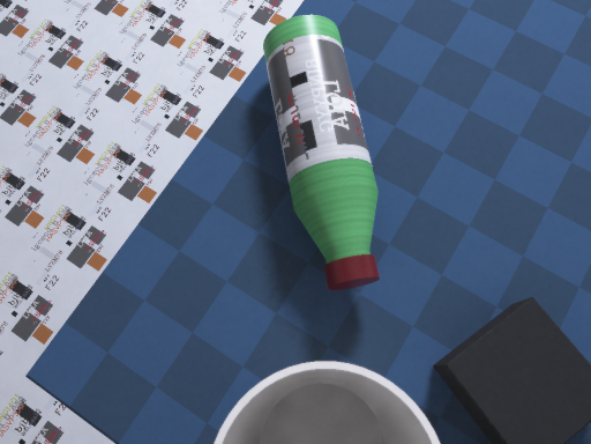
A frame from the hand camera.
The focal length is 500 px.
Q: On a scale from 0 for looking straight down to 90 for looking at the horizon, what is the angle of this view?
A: ~17 deg
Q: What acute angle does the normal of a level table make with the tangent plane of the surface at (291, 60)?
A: ~65 deg
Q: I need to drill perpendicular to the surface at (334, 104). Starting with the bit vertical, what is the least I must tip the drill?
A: ~19 deg
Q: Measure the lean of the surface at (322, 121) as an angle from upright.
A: ~88 deg
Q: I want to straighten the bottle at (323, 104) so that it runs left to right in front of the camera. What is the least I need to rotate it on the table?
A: ~80 deg
